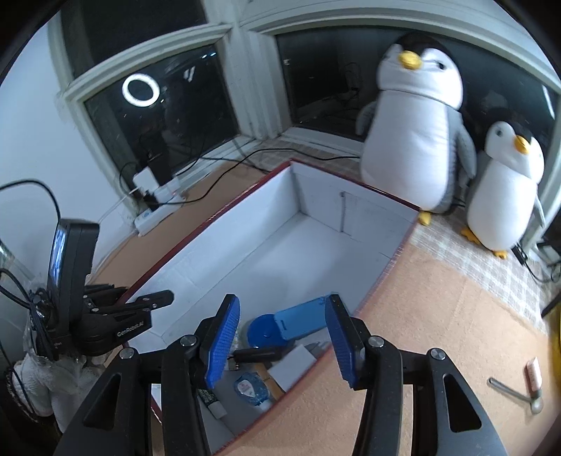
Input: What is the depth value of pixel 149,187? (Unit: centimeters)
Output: 40.2
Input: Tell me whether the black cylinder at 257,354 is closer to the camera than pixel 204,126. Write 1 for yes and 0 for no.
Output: 1
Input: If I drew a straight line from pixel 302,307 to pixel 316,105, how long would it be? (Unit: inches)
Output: 22.7
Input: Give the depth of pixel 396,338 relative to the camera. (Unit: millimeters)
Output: 207
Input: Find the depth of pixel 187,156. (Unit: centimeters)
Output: 51.5
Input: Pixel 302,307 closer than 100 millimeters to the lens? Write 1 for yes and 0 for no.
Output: 0
